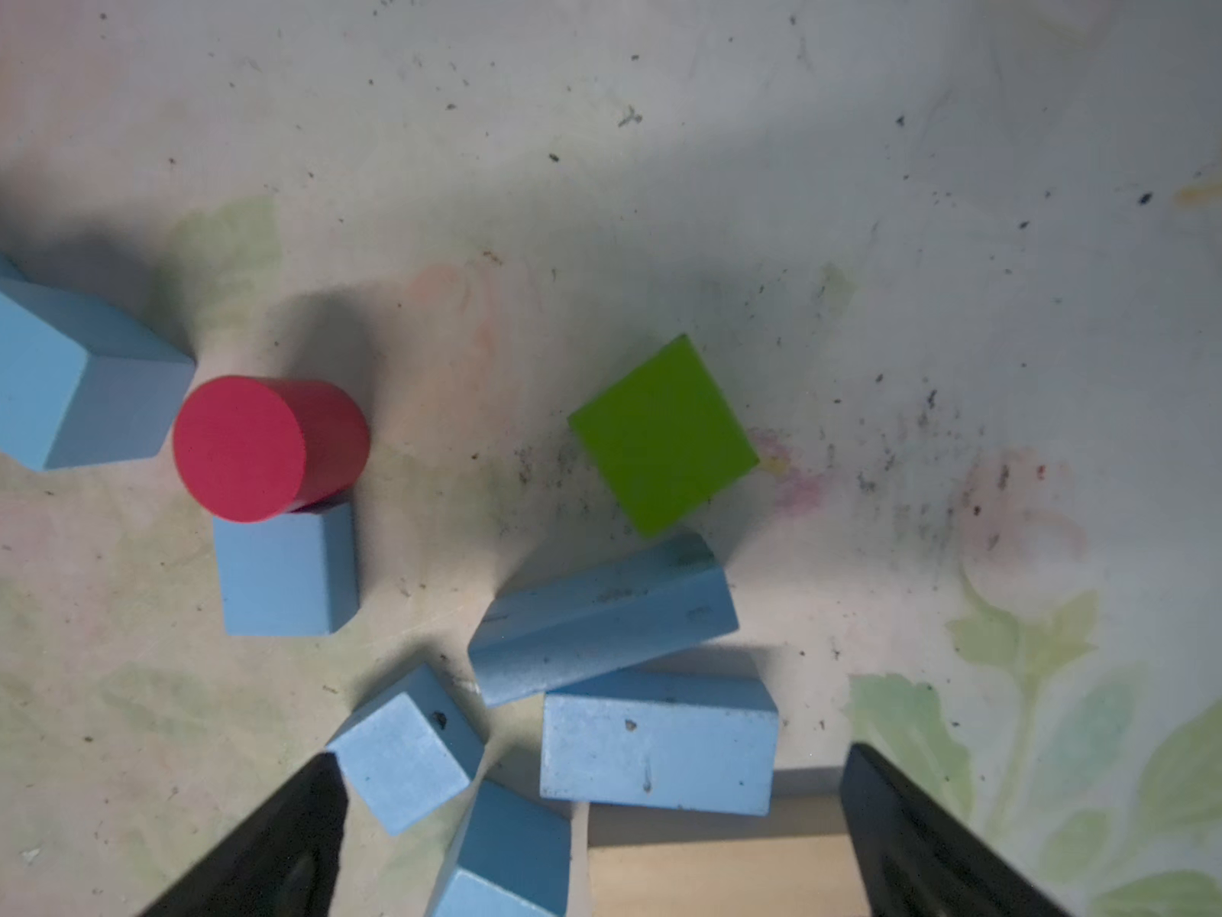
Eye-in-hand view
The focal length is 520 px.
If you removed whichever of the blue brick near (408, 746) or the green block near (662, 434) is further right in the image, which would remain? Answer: the blue brick
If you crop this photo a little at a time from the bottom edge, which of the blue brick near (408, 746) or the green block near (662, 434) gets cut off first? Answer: the blue brick
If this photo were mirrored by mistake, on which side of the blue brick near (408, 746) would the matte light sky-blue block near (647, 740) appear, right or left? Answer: left
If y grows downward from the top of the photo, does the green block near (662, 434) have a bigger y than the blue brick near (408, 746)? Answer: no
